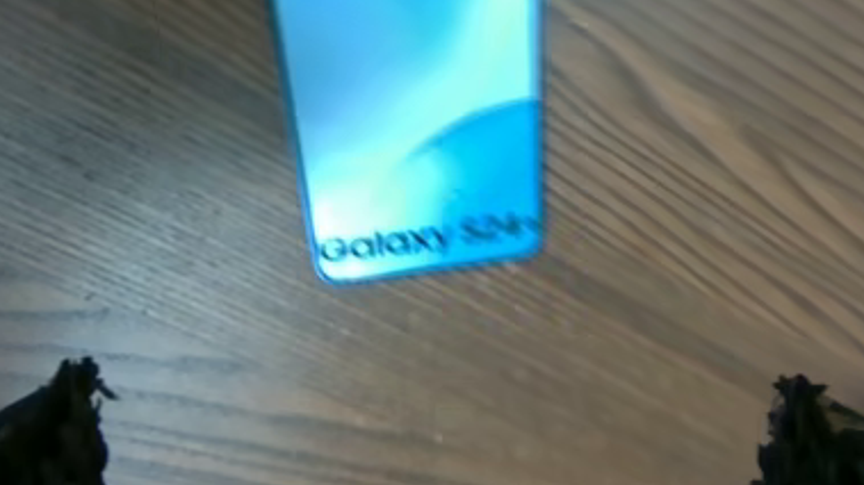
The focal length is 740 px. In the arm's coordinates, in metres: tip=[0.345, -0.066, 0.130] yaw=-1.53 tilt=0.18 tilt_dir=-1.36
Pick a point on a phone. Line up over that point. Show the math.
Phone: at (395, 3)
Where the gripper would land: (361, 91)
Error right in the image ≈ 0.010 m
Error up in the image ≈ 0.026 m
Image right, in the arm's axes = (cos(yaw), sin(yaw)) = (cos(-1.53), sin(-1.53)) = (0.041, -0.999)
Image up, in the arm's axes = (-sin(yaw), cos(yaw)) = (0.999, 0.041)
Move = error right × image right + error up × image up = 0.010 × (0.041, -0.999) + 0.026 × (0.999, 0.041) = (0.026, -0.009) m
Goal = tip + move = (0.345, -0.066) + (0.026, -0.009) = (0.371, -0.075) m
Length of the move = √(0.026² + (-0.009)²) = 0.028 m
Lined up before the move (within 0.02 m)? 0.028 ≥ 0.02, so no
